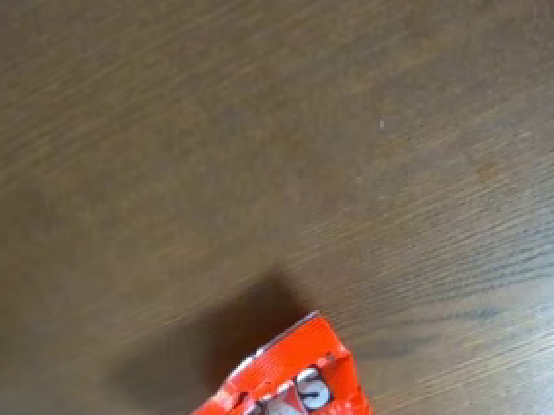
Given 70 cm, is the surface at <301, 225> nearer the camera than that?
yes
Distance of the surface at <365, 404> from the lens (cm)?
31.6 cm
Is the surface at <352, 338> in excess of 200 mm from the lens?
yes
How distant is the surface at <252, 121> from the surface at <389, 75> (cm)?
7.2 cm
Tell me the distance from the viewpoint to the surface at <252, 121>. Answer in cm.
32.3 cm
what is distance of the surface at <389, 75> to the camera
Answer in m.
0.314 m
